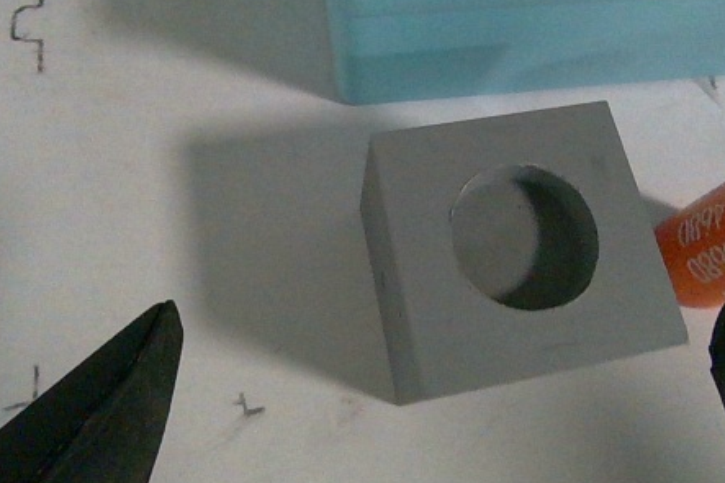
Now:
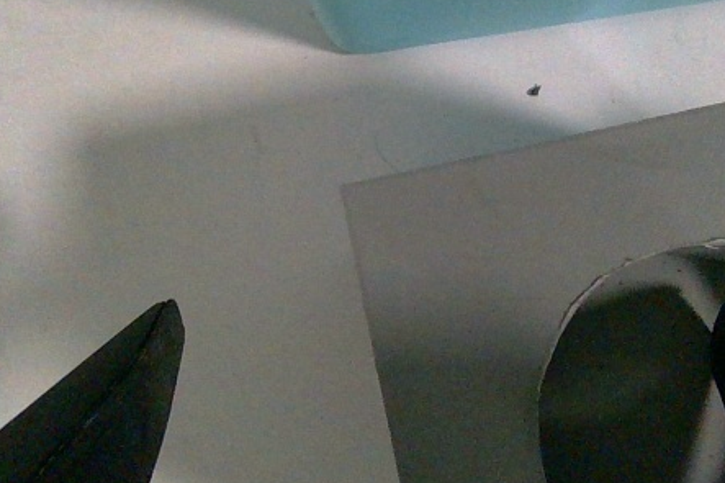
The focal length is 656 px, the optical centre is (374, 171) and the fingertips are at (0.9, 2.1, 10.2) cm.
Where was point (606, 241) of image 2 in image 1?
[478, 161]
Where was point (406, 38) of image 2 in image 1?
[384, 97]
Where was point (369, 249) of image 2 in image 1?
[381, 159]
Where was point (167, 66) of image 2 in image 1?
[241, 104]
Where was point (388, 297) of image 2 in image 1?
[389, 178]
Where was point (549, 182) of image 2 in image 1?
[457, 137]
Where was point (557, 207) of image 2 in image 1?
[460, 147]
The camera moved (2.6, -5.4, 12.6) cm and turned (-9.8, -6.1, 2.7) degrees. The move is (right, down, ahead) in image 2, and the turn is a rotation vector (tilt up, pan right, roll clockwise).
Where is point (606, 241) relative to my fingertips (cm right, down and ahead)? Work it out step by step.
In image 1: (478, 161)
Lens distortion: small
Without the rotation = (478, 161) rotated by (9.8, 6.1, -2.7) degrees = (551, 39)
Parallax in y = 39 - 241 = -202 px
Pixels from centre = 39 - 171 = -132 px
Depth = (focal length × move down - pixels from centre × move ahead) / parallax = (656 × (-5.4) - (-132) × 12.6) / (-202) = (-3542.4 - (-1663.2)) / (-202) = -1879.2 / (-202) = 9.3 cm
Right of the camera = (x - centre x) × depth / focal length = (606 - 374) × 9.3 / 656 = 3.3 cm
Down from the camera = (y - centre y) × depth / focal length = (241 - 171) × 9.3 / 656 = 1.0 cm
Offset = (right, down, depth) - fingertips = (3.3, 1.0, 9.3) - (0.9, 2.1, 10.2) = (2.4, -1.1, -0.9) cm
If I closed now, would that point be between the fingertips? maybe
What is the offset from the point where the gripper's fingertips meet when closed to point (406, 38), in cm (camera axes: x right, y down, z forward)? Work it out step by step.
In image 1: (384, 97)
Lens distortion: small
Without the rotation = (384, 97) rotated by (9.8, 6.1, -2.7) degrees = (450, -23)
Parallax in y = -23 - 38 = -61 px
Pixels from centre = -23 - 171 = -194 px
Depth = (focal length × move down - pixels from centre × move ahead) / parallax = (656 × (-5.4) - (-194) × 12.6) / (-61) = (-3542.4 - (-2444.4)) / (-61) = -1098 / (-61) = 18.0 cm
Right of the camera = (x - centre x) × depth / focal length = (406 - 374) × 18.0 / 656 = 0.9 cm
Down from the camera = (y - centre y) × depth / focal length = (38 - 171) × 18.0 / 656 = -3.6 cm
Offset = (right, down, depth) - fingertips = (0.9, -3.6, 18.0) - (0.9, 2.1, 10.2) = (0.0, -5.7, 7.8) cm
If I closed now, would that point be between the fingertips? no
